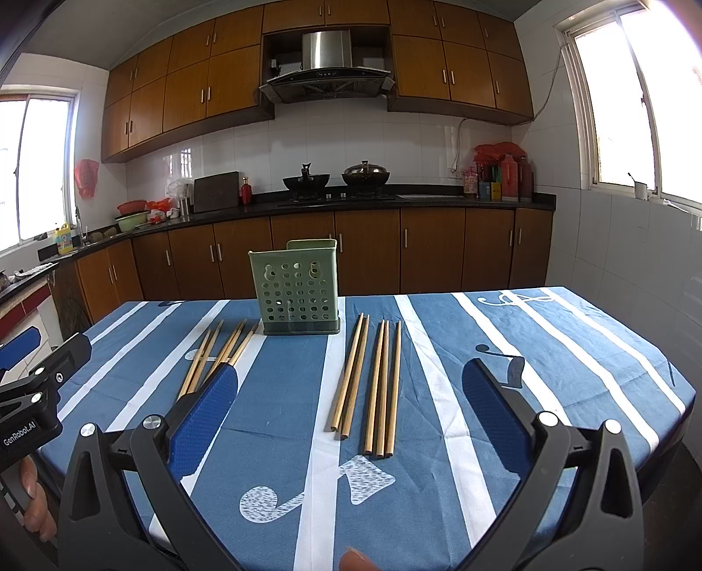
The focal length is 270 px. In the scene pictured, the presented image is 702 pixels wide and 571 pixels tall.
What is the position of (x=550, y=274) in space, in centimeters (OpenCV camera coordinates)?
(147.7, -7.8, 160.8)

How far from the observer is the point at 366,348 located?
392 mm

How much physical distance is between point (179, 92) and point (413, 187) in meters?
2.013

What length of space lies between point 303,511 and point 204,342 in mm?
331

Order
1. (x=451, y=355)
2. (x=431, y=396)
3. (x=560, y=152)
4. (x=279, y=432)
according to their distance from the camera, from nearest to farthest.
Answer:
(x=279, y=432) → (x=431, y=396) → (x=451, y=355) → (x=560, y=152)

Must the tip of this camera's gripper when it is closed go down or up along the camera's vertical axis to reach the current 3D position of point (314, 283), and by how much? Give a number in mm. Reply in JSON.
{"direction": "up", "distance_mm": 39}

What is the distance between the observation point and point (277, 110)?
5.796 ft

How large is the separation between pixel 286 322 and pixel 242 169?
194.1 centimetres

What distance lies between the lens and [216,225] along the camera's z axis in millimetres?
1499

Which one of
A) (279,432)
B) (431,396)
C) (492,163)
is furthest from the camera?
(492,163)

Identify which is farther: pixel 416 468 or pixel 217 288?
pixel 217 288

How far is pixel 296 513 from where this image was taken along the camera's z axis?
0.519ft

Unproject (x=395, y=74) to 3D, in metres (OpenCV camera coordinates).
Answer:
(0.296, -1.407, 1.390)

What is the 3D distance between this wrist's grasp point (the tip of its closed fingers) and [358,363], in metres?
0.234

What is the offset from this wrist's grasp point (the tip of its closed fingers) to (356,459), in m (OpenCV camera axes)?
(0.004, 0.125, 0.084)

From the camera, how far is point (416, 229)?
1.546m

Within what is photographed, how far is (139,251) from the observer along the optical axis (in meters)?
1.531

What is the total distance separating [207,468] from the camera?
0.189 m

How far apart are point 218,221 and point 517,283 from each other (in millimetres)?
2040

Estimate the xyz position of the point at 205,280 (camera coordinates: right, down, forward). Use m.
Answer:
(-0.963, -0.033, 1.619)

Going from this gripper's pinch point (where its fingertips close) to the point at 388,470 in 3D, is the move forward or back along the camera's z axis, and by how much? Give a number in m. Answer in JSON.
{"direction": "forward", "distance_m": 0.072}

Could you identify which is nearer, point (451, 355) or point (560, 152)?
point (451, 355)

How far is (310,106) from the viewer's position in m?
1.768

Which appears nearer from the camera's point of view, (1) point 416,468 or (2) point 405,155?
(1) point 416,468

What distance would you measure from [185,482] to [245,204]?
2043 mm

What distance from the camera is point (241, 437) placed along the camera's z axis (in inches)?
9.17

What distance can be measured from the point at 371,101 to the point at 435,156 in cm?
67.3
